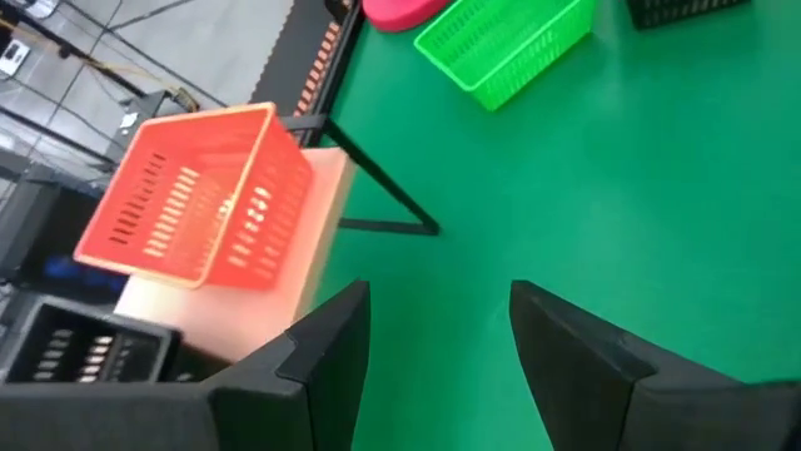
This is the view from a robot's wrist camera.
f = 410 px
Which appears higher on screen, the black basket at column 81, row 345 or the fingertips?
the fingertips
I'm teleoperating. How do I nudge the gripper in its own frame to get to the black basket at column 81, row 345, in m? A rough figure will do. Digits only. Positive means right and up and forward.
[-0.24, -0.12, 0.14]
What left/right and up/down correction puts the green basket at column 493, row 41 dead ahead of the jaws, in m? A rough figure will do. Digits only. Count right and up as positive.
[0.09, 0.10]
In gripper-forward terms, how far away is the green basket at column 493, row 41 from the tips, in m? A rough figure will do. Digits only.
0.40
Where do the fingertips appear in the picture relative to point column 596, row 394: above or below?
above
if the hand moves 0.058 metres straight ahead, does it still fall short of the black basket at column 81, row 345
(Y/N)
Y
